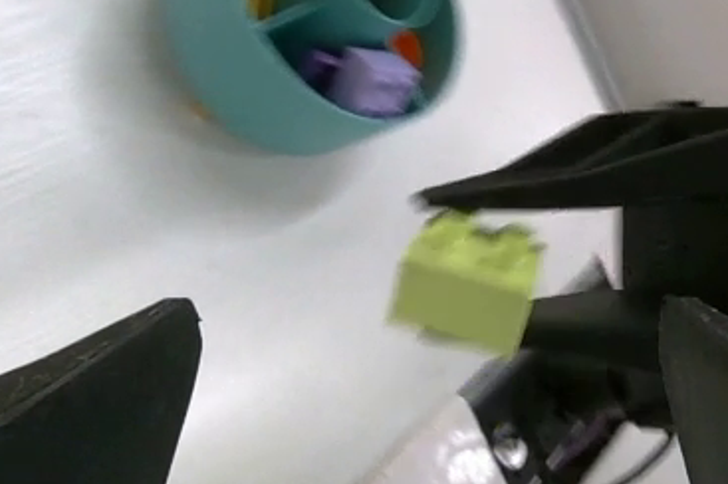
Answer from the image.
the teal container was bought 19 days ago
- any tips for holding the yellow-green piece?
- grip it firmly by its sides
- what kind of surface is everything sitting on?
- a smooth white tabletop
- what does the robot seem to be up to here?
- sorting or moving toy bricks
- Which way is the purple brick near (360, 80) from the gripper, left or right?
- left
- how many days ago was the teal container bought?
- it was bought 19 days ago.
